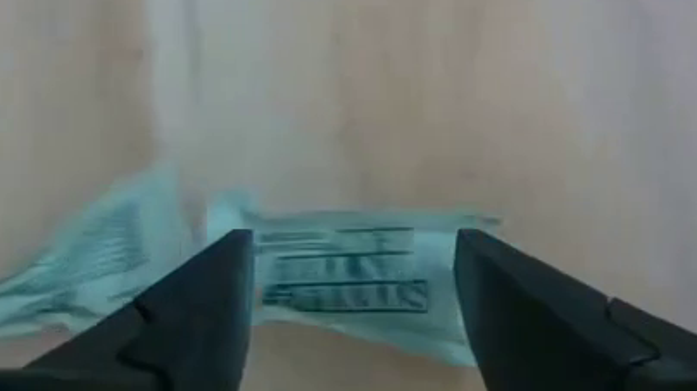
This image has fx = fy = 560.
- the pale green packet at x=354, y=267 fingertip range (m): 0.007
